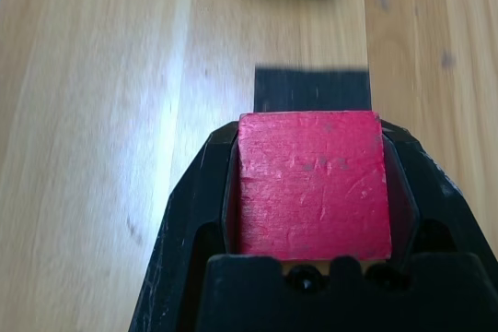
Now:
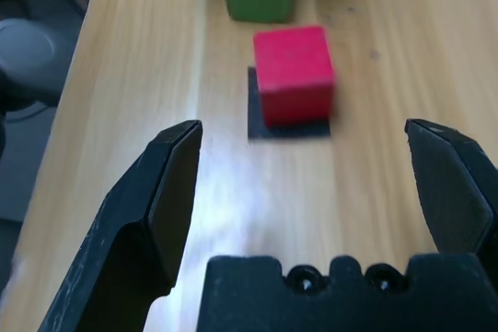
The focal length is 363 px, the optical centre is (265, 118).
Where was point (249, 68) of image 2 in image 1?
[258, 70]
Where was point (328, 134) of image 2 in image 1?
hidden
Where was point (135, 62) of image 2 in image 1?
[84, 44]
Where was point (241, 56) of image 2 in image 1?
[246, 44]
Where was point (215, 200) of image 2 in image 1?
hidden
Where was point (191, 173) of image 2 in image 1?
on the gripper
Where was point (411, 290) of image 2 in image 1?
on the gripper
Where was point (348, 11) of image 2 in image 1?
out of view
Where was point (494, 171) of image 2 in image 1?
on the gripper
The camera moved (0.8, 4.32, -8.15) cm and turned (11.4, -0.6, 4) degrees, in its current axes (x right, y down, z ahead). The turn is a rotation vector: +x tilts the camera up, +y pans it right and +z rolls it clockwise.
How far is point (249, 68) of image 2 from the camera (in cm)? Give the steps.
Match in image 1: (258, 70)
Lens distortion: small
Without the rotation = (258, 70) rotated by (-11.4, 0.6, -4) degrees = (261, 143)
Parallax in y = 143 - 68 = 75 px
Pixels from centre = 143 - 118 = 25 px
Depth = (focal length * move down - pixels from centre * move ahead) / parallax = (363 * 4.32 - 25 * (-8.15)) / 75 = (1568.16 - (-203.75)) / 75 = 1771.91 / 75 = 23.6 cm
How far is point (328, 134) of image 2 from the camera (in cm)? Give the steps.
Match in image 1: hidden, so can't triangulate
Estimated depth ≈ 21.4 cm
